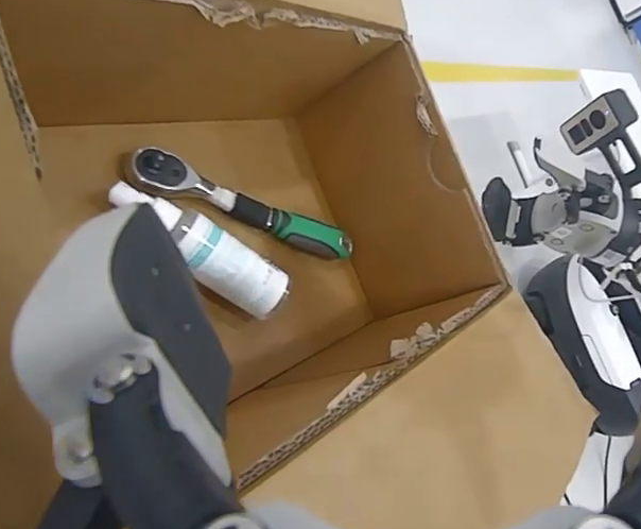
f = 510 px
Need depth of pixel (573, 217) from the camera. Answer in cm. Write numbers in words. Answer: thirty-eight centimetres
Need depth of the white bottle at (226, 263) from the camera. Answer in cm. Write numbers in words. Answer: thirty-eight centimetres
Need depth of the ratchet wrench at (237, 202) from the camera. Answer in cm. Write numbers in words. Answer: forty-two centimetres
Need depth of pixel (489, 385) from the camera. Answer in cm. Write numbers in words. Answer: thirty-two centimetres
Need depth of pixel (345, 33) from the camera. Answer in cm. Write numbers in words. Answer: thirty-seven centimetres
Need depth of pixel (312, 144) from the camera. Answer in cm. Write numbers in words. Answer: fifty centimetres
